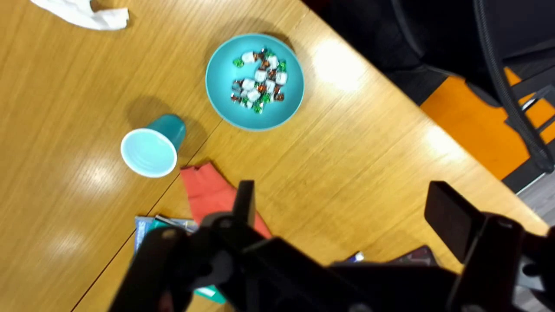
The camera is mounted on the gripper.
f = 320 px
- Before grasping, the arm should get the teal cup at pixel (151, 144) into the image centre. Should the camera yaw left or right?
- Left.
- When adding a border on one side to centre the teal cup, which side gets the border, right or left?
- Left.
